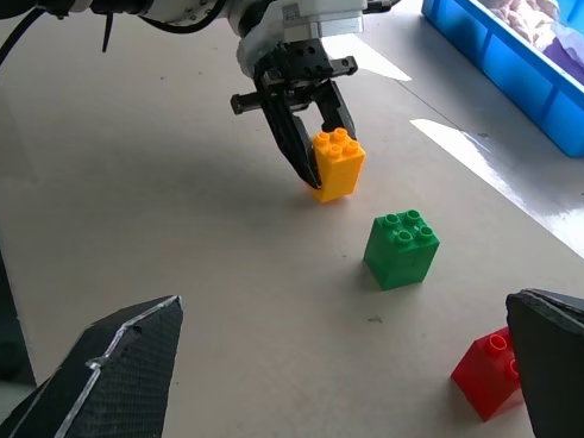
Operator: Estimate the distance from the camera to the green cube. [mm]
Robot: The camera is 276mm from the green cube.
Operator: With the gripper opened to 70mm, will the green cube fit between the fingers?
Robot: yes
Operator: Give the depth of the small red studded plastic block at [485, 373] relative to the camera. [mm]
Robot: 235mm, roughly.
